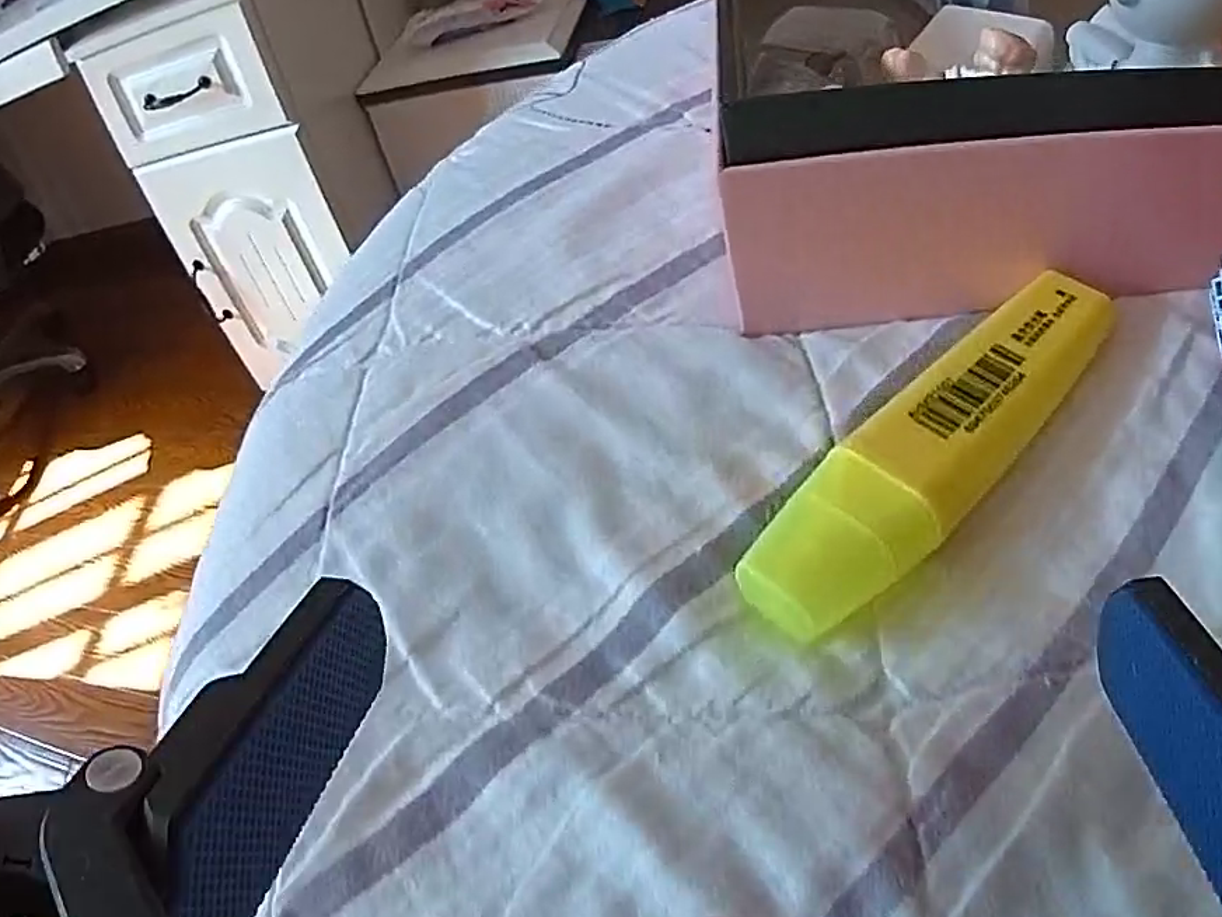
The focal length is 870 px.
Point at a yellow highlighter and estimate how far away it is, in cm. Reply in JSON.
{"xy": [880, 504], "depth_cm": 14.2}
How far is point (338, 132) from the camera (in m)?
1.021
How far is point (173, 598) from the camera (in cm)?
100.4
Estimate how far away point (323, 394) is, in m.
0.198
